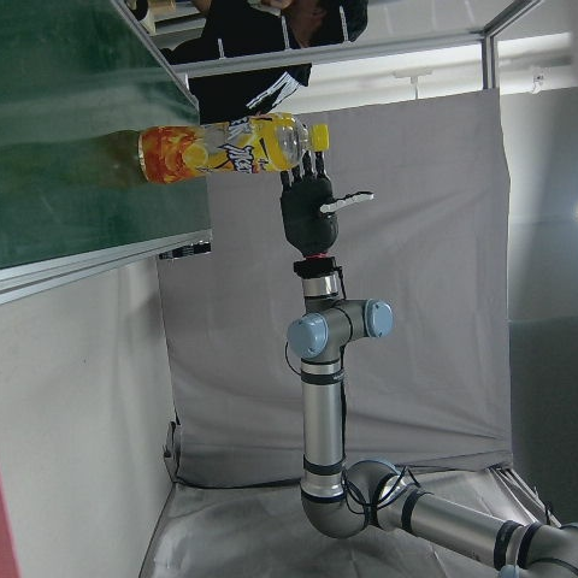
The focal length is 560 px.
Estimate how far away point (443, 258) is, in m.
1.449
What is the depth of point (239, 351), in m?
1.530
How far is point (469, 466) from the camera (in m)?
1.530
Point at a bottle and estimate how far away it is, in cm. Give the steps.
Pixel: (271, 141)
Opposite edges: (231, 122), (236, 171)
Span in pixels = √((236 - 231)² + (171 - 122)²) = 49 px
Actual span ≈ 5.7 cm
Depth = focal length × actual span / span in pixels = 560 × 5.7 / 49 = 65.1 cm
